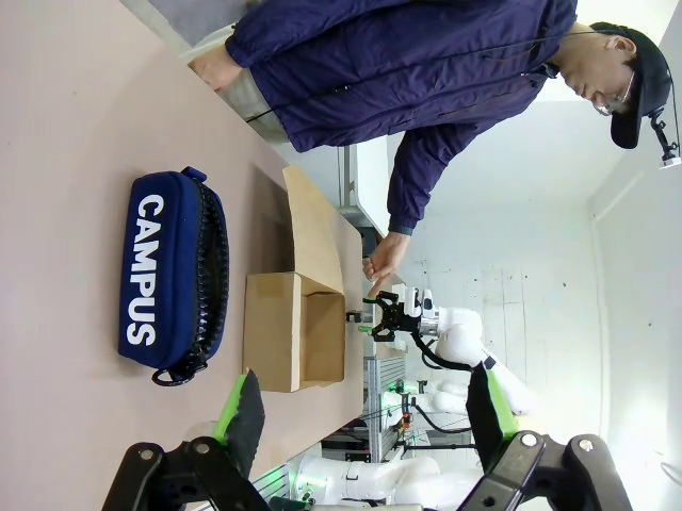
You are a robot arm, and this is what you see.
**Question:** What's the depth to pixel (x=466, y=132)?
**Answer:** The depth is 84.0 centimeters.

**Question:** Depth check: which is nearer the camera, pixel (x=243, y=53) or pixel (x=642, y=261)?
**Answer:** It's pixel (x=243, y=53).

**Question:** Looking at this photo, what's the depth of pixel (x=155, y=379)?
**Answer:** Its depth is about 34.3 centimeters.

